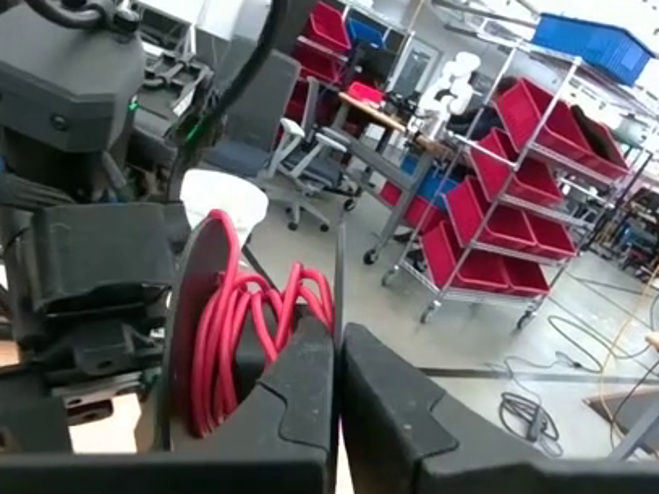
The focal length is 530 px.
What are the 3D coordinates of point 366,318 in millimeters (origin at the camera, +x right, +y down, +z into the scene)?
(213, 422, 3133)

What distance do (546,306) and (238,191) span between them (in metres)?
3.634

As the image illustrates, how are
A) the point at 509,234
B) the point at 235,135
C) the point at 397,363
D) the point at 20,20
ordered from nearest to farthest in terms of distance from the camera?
the point at 397,363 < the point at 20,20 < the point at 235,135 < the point at 509,234

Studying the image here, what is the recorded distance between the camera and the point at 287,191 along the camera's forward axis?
4266 millimetres

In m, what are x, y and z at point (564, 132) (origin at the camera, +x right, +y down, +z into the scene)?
(1.471, -0.725, 3.430)

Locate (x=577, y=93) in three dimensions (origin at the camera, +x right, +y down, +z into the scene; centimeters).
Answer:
(161.7, -101.1, 357.8)

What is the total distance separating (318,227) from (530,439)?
7.093 feet

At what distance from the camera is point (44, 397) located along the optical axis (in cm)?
19.1

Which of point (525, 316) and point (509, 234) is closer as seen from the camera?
point (509, 234)

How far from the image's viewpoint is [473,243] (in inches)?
131.86

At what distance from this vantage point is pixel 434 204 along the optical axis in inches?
145.93

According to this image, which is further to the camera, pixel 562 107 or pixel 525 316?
pixel 525 316

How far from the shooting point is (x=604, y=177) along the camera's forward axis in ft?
12.111

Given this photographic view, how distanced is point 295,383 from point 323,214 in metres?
4.303

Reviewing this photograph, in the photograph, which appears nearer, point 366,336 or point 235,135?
point 366,336

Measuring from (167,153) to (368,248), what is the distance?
387.3 centimetres

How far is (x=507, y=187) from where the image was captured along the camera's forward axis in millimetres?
3272

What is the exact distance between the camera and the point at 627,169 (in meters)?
3.730

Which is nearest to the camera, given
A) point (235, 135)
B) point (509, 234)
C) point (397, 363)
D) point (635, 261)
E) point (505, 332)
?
point (397, 363)

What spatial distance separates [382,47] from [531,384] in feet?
11.150

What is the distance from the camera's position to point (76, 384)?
20.6cm

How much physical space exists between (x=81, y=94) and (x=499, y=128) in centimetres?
355.8

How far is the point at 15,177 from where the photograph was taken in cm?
20.9
